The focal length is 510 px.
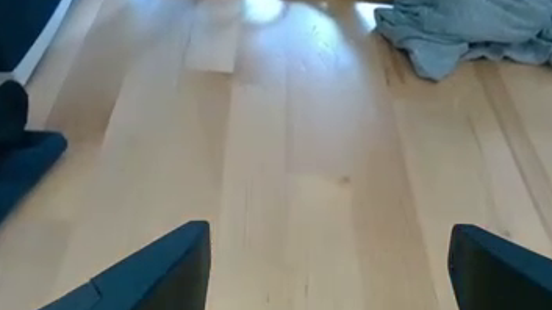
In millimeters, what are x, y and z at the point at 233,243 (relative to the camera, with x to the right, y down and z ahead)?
(-28, 58, 329)

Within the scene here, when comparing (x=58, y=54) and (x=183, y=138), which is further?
(x=58, y=54)

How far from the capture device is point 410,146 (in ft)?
1.35

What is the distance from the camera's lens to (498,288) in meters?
0.08

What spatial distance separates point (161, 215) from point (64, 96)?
14.7cm

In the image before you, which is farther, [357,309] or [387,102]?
[387,102]

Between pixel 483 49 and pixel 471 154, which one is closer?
pixel 471 154

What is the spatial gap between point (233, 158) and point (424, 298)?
0.17 metres

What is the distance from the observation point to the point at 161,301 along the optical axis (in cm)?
7.6

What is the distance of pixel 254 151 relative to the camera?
0.39 m

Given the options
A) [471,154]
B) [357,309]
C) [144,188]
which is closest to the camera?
[357,309]

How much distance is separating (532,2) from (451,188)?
0.785 ft

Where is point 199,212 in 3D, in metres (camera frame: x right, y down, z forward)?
(-0.052, 0.039, 0.344)

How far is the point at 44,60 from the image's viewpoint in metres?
0.44

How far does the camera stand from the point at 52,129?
1.251ft

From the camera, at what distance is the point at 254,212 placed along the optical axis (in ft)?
1.15

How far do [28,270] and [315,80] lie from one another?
0.28 m

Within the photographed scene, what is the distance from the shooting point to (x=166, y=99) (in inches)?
16.54

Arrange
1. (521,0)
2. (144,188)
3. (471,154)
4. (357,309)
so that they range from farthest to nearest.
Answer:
(521,0)
(471,154)
(144,188)
(357,309)

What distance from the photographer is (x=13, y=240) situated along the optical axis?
12.28 inches

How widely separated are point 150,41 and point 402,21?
0.818 ft

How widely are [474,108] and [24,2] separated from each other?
38.2 cm

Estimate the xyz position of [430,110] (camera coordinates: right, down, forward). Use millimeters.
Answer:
(136, -39, 448)
